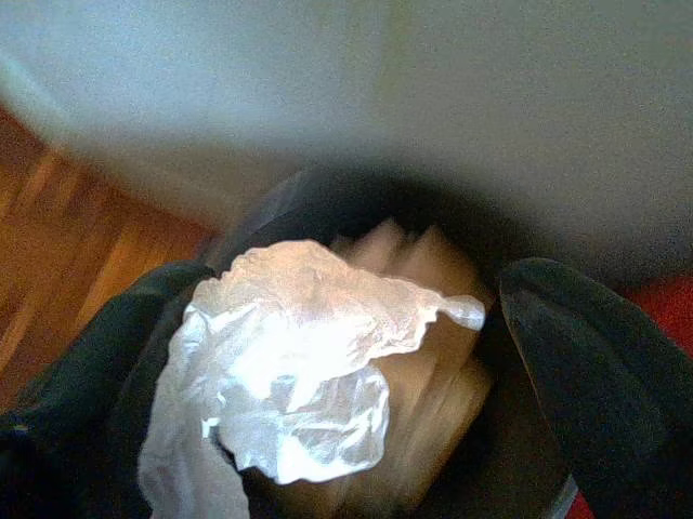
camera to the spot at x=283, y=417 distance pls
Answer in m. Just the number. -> 0.097
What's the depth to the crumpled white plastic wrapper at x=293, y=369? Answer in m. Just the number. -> 0.100
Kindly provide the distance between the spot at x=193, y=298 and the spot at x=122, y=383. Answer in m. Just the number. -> 0.029
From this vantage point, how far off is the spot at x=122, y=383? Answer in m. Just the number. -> 0.061
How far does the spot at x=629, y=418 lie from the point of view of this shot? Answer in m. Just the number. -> 0.065
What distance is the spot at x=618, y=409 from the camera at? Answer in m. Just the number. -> 0.067
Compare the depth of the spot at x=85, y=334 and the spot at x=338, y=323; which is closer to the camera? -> spot at x=85, y=334
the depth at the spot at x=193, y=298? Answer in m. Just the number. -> 0.089
